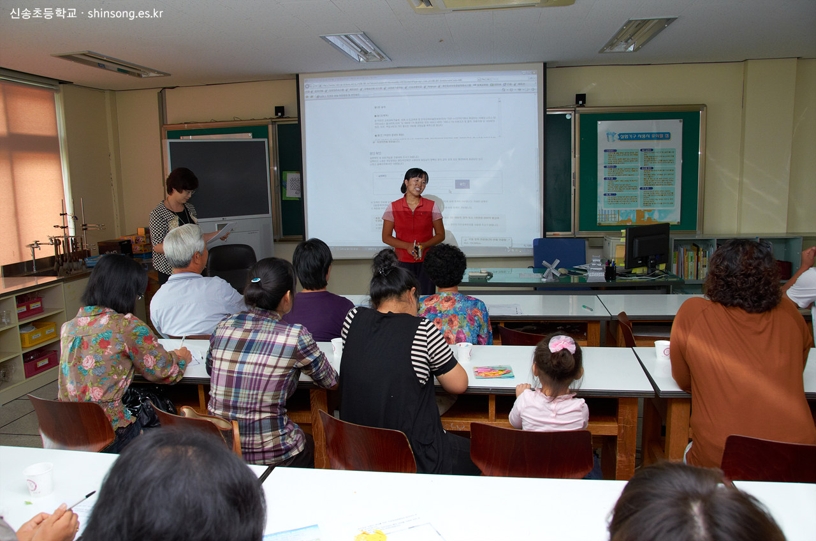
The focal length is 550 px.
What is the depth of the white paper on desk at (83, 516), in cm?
143.0
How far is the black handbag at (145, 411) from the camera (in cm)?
230.9
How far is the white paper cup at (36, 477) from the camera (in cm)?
146.7
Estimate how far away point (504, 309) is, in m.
3.555
